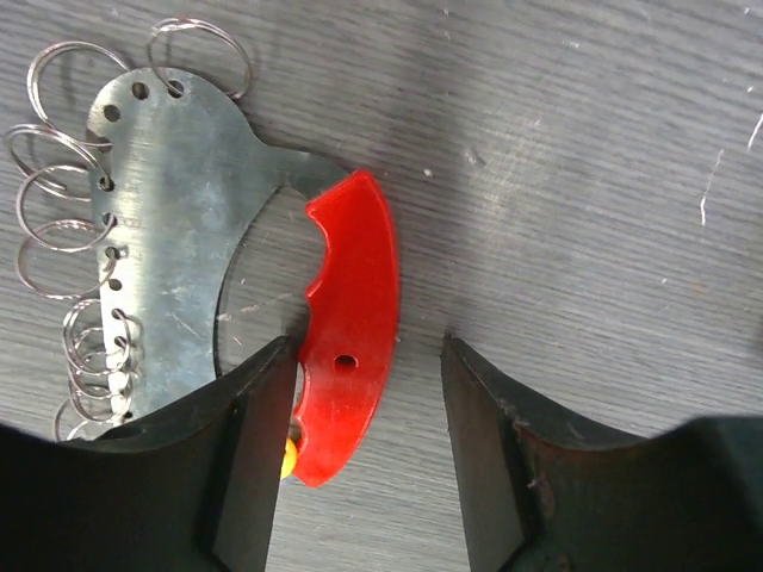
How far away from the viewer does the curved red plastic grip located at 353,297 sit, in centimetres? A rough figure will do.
14 centimetres
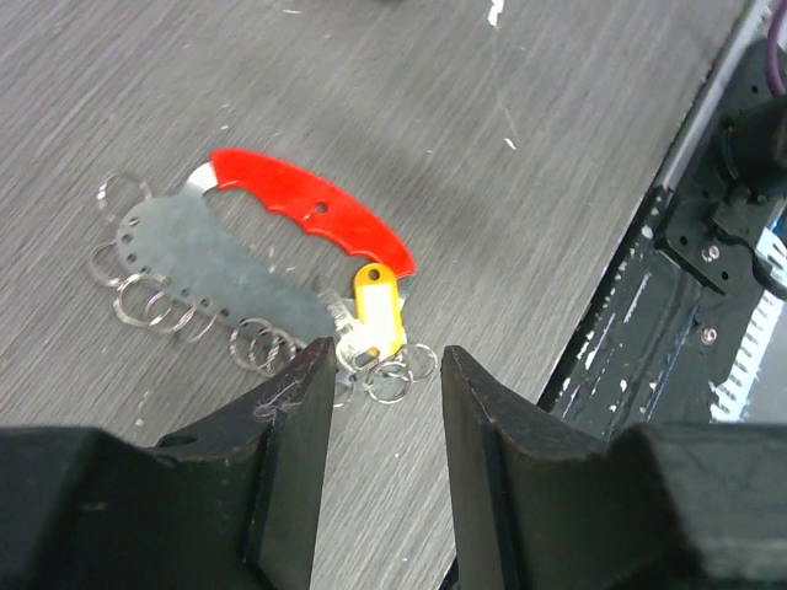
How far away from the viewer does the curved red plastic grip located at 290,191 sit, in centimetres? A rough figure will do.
25 centimetres
